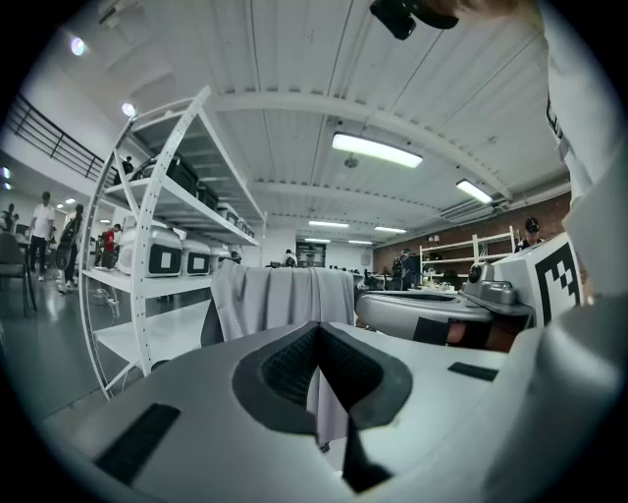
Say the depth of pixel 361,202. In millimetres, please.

3515 mm

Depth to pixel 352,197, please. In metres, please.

3.271 m

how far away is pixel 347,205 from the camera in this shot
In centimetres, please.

388.7 cm

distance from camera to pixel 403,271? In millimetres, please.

2934 mm

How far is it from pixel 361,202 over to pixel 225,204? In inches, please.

122.7 in

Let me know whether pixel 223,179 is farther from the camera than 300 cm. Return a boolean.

False

